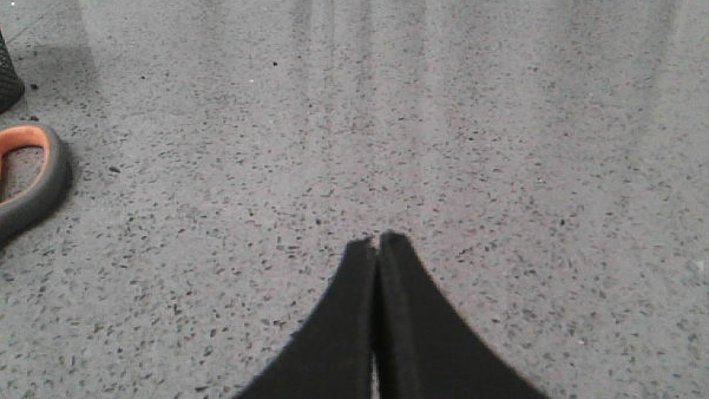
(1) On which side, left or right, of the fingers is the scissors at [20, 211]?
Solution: Left, as far as I can tell.
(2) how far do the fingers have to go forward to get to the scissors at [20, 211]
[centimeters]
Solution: 9.9 cm forward.
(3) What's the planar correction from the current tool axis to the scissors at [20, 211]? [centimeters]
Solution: Go 13.6 cm left and 3.8 cm down.
